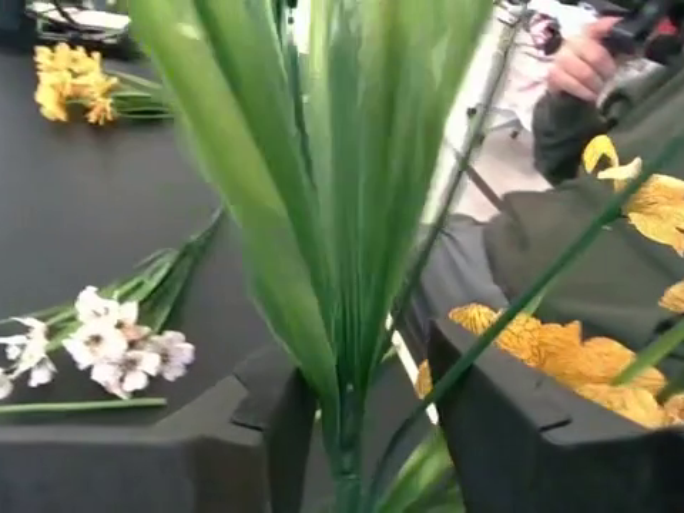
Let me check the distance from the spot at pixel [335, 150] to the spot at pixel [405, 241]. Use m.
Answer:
0.020 m
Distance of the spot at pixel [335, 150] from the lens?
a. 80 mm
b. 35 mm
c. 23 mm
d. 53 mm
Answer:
a.
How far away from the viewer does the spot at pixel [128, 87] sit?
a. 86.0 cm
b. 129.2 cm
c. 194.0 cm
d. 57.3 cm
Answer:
d.
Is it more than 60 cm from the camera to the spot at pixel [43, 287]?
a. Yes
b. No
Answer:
b.
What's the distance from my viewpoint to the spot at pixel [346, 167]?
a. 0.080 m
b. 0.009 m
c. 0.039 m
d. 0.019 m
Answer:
a.
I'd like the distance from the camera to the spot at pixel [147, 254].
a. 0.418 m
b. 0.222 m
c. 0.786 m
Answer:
a.
